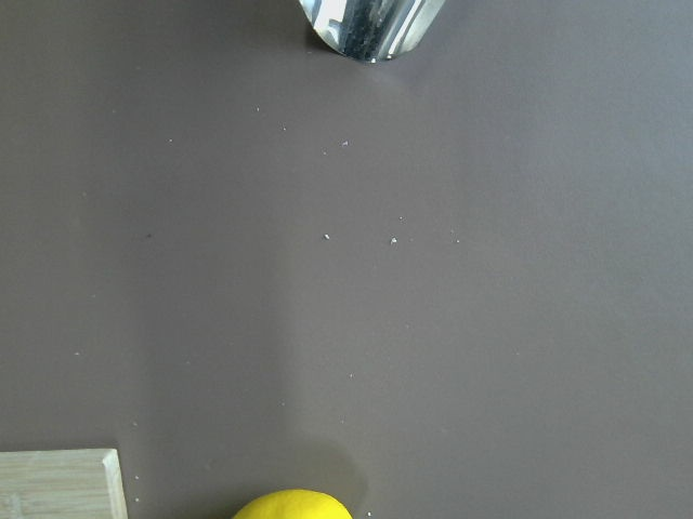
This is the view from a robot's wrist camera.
Q1. Estimate the camera's range to the spot at (x=534, y=222). [mm] Just the number.
A1. 303

Q2. Distance of the spot at (x=504, y=340) from camera < 140mm?
A2. No

Q3. Measure how far the spot at (x=504, y=340) and the spot at (x=379, y=346) are from each other. [mm] Just the number.
A3. 78

